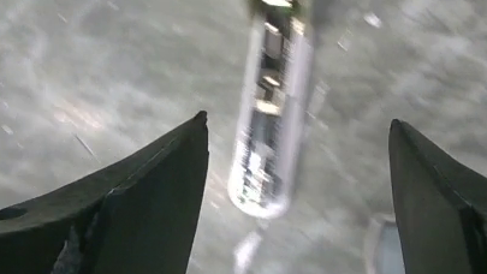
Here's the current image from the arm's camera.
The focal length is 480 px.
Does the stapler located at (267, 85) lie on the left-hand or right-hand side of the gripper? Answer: left
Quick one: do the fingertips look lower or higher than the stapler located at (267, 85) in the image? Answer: lower
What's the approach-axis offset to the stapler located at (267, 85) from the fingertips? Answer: 5.9cm
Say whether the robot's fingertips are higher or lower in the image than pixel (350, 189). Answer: higher
